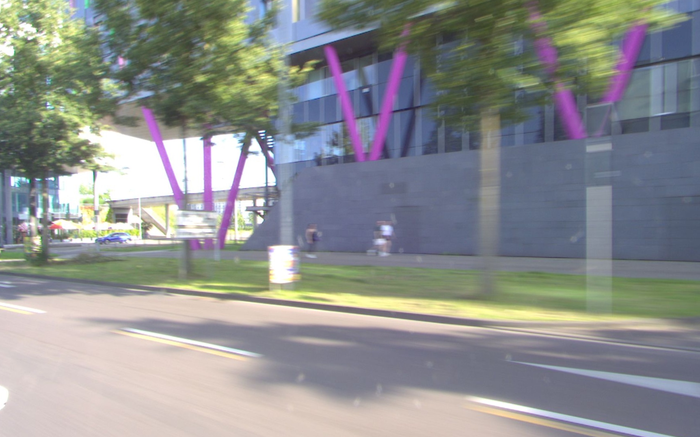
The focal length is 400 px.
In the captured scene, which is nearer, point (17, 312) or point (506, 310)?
point (506, 310)

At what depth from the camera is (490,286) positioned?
825 cm

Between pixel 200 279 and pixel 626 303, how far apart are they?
11.5 m

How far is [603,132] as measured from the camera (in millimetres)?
6898

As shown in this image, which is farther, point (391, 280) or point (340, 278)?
point (340, 278)

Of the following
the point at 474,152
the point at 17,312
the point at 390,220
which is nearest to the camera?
the point at 17,312

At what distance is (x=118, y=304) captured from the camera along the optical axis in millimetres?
9050

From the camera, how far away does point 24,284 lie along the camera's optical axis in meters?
13.0

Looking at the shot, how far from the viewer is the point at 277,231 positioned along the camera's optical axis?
25.6 meters

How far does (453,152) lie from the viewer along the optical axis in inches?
771

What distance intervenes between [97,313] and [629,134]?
20118 millimetres

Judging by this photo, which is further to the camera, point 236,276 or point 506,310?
point 236,276

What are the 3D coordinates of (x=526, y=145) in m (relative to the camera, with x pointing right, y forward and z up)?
(7.93, 17.81, 3.16)

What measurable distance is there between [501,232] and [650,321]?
40.6 feet

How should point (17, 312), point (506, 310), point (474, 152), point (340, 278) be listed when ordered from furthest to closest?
point (474, 152) → point (340, 278) → point (17, 312) → point (506, 310)

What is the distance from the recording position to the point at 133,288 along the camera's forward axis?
467 inches

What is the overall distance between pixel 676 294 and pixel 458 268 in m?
6.67

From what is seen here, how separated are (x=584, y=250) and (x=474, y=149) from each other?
736 centimetres

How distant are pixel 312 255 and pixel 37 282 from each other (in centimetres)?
1075

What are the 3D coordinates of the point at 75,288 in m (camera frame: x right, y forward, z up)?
(-8.14, 11.98, -2.00)

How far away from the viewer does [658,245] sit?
598 inches

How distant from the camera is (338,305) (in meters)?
8.24

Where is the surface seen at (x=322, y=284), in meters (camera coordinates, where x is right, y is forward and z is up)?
(-0.77, 11.46, -1.83)
